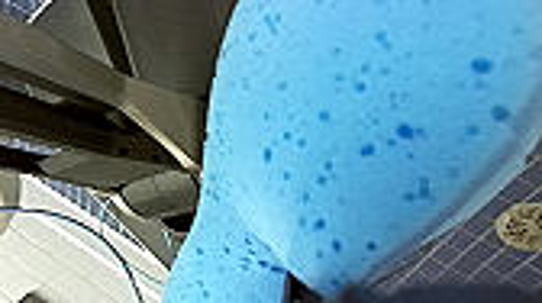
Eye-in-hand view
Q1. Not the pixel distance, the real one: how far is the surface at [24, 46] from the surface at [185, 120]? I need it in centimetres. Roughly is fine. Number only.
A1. 13

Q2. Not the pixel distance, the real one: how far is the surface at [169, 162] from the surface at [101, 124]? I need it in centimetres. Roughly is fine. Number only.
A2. 7

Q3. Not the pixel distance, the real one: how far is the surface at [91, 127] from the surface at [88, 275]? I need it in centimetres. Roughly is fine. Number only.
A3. 103

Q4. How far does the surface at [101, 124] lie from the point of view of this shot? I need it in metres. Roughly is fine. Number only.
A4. 0.24

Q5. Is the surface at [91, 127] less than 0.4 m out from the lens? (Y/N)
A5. Y.

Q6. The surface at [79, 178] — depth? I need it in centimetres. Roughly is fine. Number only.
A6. 30

